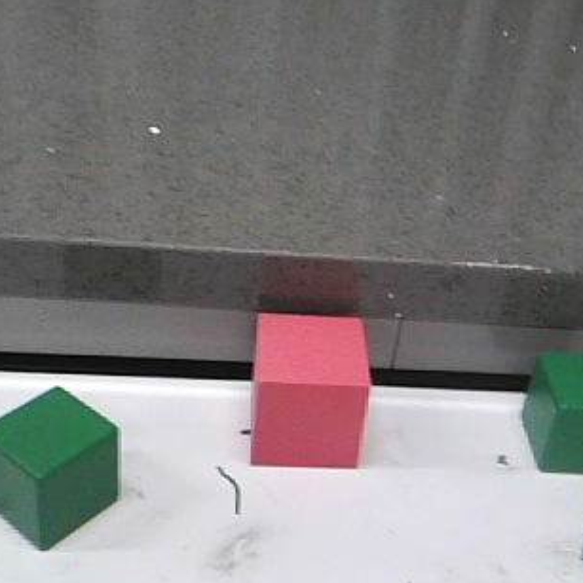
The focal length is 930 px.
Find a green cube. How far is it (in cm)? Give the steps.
Pixel: (50, 456)
Opposite edges: (15, 411), (89, 517)
Span in the image = √((89 − 15)² + (517 − 411)²) = 129 px
Actual span ≈ 6.3 cm
Distance = focal length × actual span / span in the image = 930 × 6.3 / 129 = 45.4 cm
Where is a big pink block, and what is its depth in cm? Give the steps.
Pixel: (312, 357)
Opposite edges: (307, 467), (314, 317)
Span in the image = √((314 − 307)² + (467 − 317)²) = 150 px
Actual span ≈ 8.2 cm
Distance = focal length × actual span / span in the image = 930 × 8.2 / 150 = 50.8 cm
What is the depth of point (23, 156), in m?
0.587
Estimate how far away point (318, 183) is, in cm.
58.9
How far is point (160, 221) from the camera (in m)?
0.534
